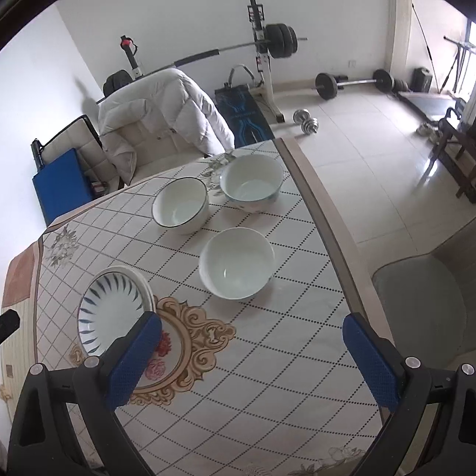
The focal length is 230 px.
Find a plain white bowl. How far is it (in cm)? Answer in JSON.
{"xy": [237, 262], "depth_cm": 39.1}
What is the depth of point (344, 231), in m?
0.38
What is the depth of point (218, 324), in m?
0.35
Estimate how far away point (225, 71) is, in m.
1.56
